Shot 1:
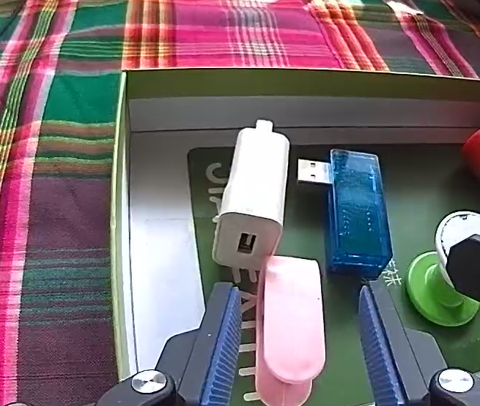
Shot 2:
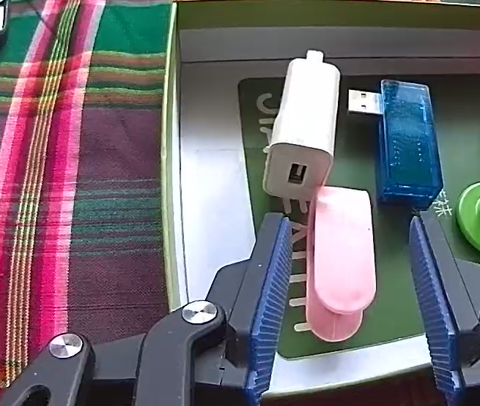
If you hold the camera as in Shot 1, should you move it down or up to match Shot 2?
down
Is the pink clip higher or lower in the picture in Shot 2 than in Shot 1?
higher
